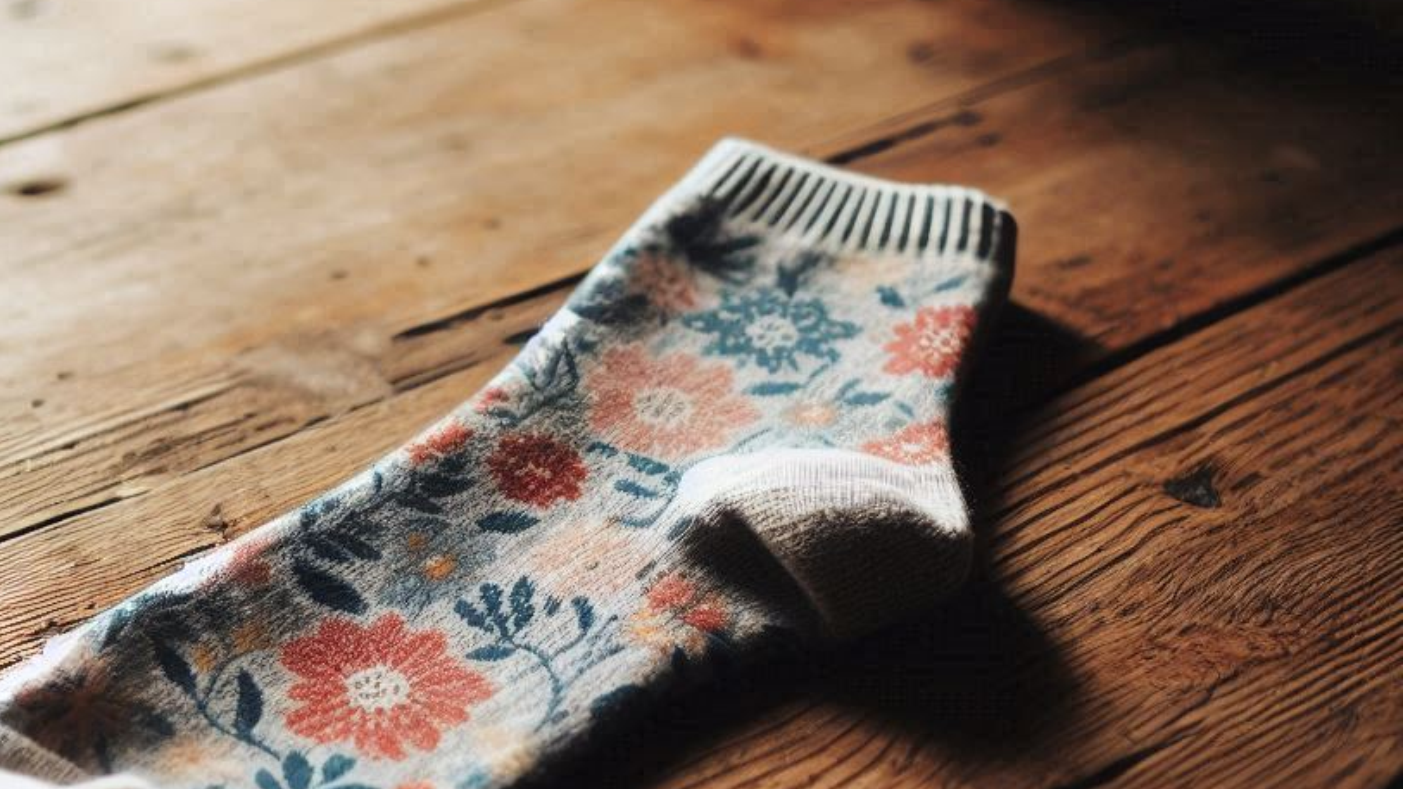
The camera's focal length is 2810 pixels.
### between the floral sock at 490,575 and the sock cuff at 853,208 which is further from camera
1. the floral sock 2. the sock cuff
2

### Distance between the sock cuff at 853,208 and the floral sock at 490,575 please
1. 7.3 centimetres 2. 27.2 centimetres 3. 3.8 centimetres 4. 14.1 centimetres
4

